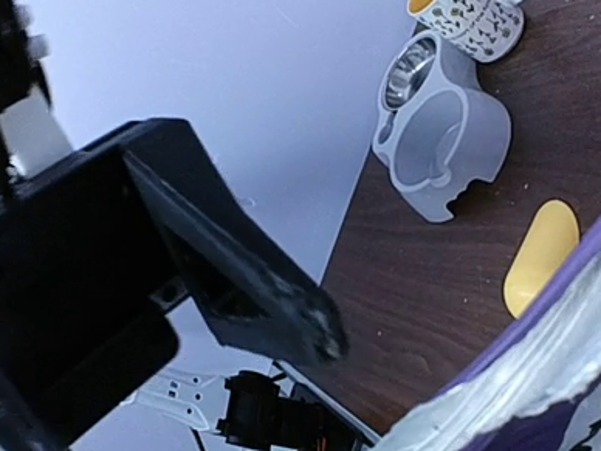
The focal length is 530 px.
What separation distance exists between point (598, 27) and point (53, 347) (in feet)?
1.763

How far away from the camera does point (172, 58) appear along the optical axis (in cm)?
76.2

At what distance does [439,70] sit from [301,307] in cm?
56.4

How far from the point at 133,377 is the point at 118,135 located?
0.072 m

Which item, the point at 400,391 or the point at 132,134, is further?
the point at 400,391

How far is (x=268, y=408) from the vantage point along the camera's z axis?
1.907 ft

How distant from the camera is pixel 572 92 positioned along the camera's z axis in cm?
45.5

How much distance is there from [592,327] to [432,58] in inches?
26.56

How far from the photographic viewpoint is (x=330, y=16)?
0.851 m

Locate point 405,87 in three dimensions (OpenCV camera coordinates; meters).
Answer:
(0.144, -0.195, 0.714)

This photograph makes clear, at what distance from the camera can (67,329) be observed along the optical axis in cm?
14.2

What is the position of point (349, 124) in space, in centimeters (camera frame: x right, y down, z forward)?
(8.0, -16.8, 86.5)

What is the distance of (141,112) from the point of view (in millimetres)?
747

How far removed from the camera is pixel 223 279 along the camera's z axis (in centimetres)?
14.4

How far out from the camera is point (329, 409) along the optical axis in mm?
621

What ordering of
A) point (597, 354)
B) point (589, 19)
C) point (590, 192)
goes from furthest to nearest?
point (589, 19) → point (590, 192) → point (597, 354)

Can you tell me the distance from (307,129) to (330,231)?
0.170 meters

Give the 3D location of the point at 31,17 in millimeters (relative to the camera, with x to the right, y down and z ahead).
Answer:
(-407, -309, 679)

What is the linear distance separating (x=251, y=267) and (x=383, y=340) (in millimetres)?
511

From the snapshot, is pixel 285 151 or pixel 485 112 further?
pixel 285 151

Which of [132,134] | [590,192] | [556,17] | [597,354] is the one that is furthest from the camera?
[556,17]

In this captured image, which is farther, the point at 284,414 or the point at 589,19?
the point at 284,414

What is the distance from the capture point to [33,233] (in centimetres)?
12.7
